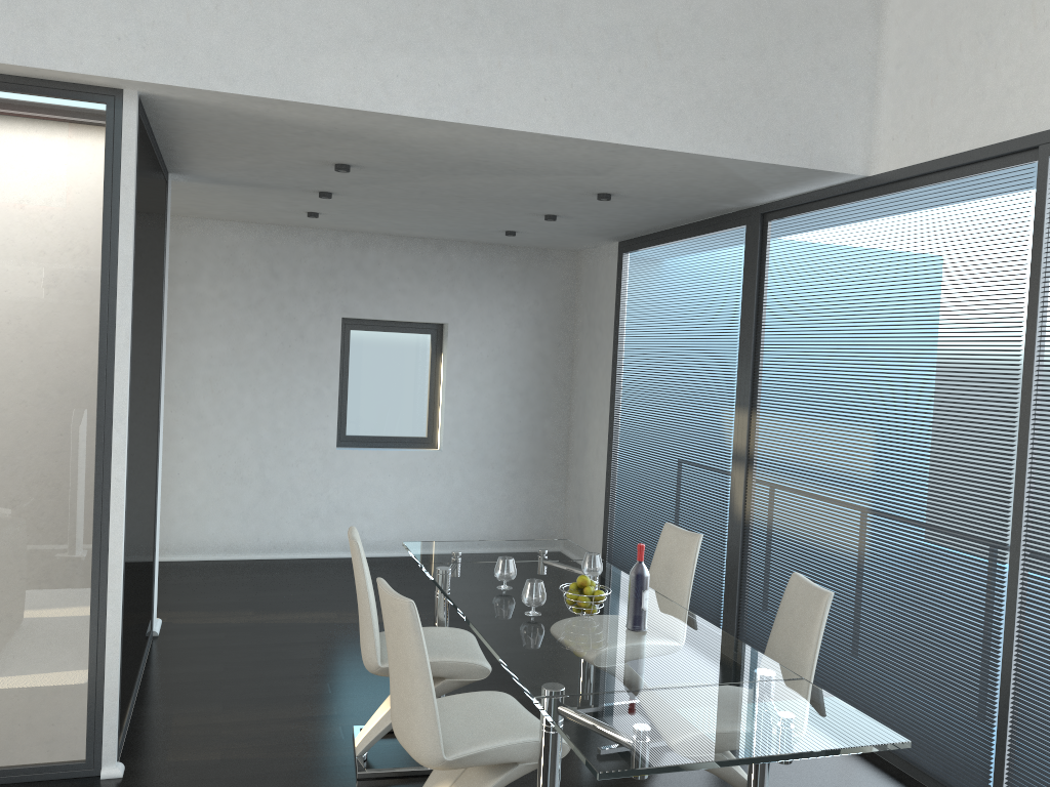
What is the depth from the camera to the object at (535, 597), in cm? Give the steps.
Edges: (534, 578), (534, 616)
Real size parallel to the image plane ≈ 15.1 cm
Size in pixels = 616 − 578 = 38 px
Focal length ≈ 910 px
Distance = focal length × real size ÷ size in pixels = 910 × 15.1 ÷ 38 = 361.6 cm
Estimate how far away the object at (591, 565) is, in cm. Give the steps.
Edges: (596, 553), (596, 583)
Real size parallel to the image plane ≈ 13.5 cm
Size in pixels = 583 − 553 = 30 px
Distance = focal length × real size ÷ size in pixels = 910 × 13.5 ÷ 30 = 409.5 cm
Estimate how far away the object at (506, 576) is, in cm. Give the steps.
Edges: (505, 556), (505, 591)
Real size parallel to the image plane ≈ 15.5 cm
Size in pixels = 591 − 556 = 35 px
Distance = focal length × real size ÷ size in pixels = 910 × 15.5 ÷ 35 = 403.0 cm
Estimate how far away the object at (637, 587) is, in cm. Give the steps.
Edges: (641, 543), (635, 631)
Real size parallel to the image plane ≈ 33.6 cm
Size in pixels = √((641 − 635)² + (631 − 543)²) = 88 px
Distance = focal length × real size ÷ size in pixels = 910 × 33.6 ÷ 88 = 347.5 cm
